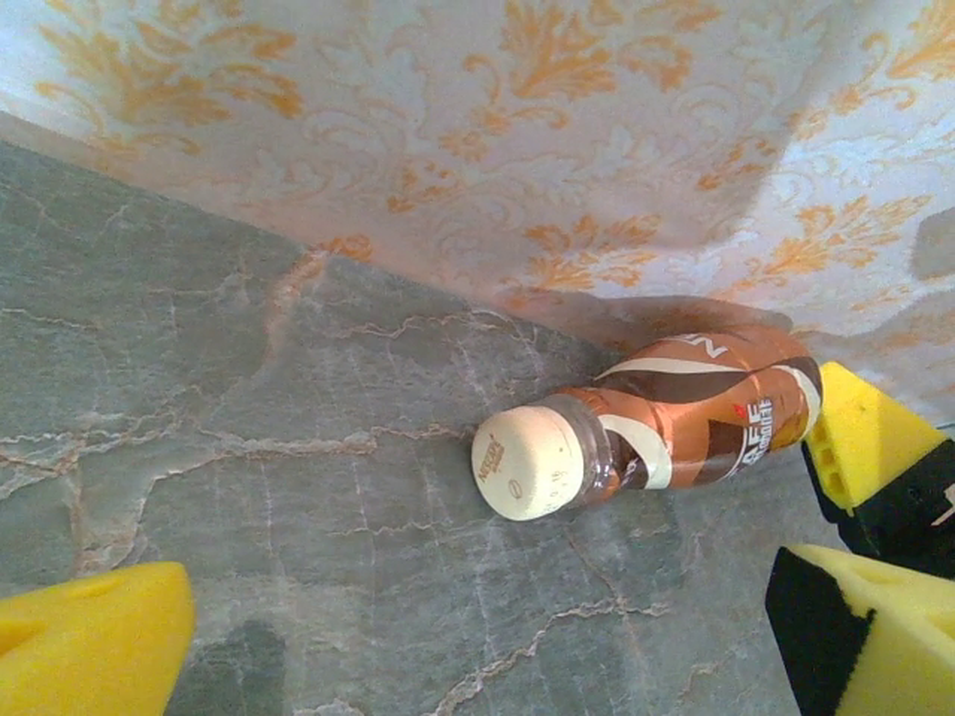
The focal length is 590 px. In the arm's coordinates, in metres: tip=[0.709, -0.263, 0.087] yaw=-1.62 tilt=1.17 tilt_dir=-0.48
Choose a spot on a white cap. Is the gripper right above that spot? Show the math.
White cap: at (525, 451)
Spot straight below the gripper: (294, 613)
Gap right in the image ~ 0.051 m
Gap up in the image ~ 0.045 m
Image right, in the arm's axes = (cos(yaw), sin(yaw)) = (cos(-1.62), sin(-1.62)) = (-0.049, -0.999)
Image up, in the arm's axes = (-sin(yaw), cos(yaw)) = (0.999, -0.049)
Move = gap right * image right + gap up * image up = 0.051 * (-0.049, -0.999) + 0.045 * (0.999, -0.049) = (0.042, -0.053) m
New position = tip + move = (0.709, -0.263) + (0.042, -0.053) = (0.751, -0.316) m
Distance to move = sqrt(0.042**2 + (-0.053)**2) = 0.068 m
Lined up (within 0.02 m)? 0.068 >= 0.02, so no
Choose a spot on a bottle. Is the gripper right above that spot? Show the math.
Bottle: at (681, 416)
Spot straight below the gripper: (294, 613)
Gap right in the image ~ 0.104 m
Gap up in the image ~ 0.064 m
Image right, in the arm's axes = (cos(yaw), sin(yaw)) = (cos(-1.62), sin(-1.62)) = (-0.049, -0.999)
Image up, in the arm's axes = (-sin(yaw), cos(yaw)) = (0.999, -0.049)
Move = gap right * image right + gap up * image up = 0.104 * (-0.049, -0.999) + 0.064 * (0.999, -0.049) = (0.059, -0.107) m
New position = tip + move = (0.709, -0.263) + (0.059, -0.107) = (0.768, -0.370) m
Distance to move = sqrt(0.059**2 + (-0.107)**2) = 0.122 m
Lined up (within 0.02 m)? 0.122 >= 0.02, so no
